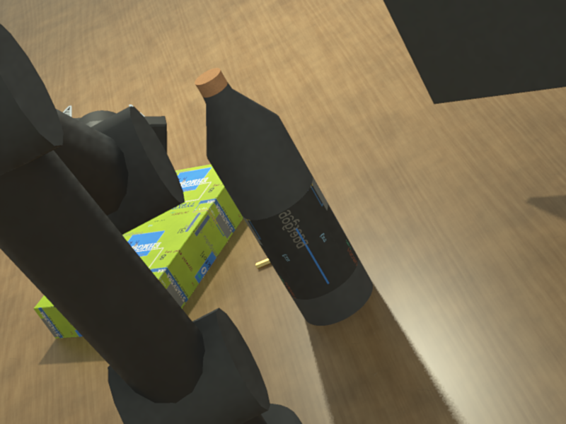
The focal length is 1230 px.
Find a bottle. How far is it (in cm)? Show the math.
Position in the image: (281, 204)
Edges: (206, 71), (345, 318)
Apparent size = sqrt((345 - 206)^2 + (318 - 71)^2) = 283 px
Actual size: about 31.7 cm
Distance = focal length * actual size / apparent size = 1230 * 31.7 / 283 = 137.8 cm
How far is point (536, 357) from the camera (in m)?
1.165
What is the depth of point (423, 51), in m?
1.391
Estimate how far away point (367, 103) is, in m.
1.781
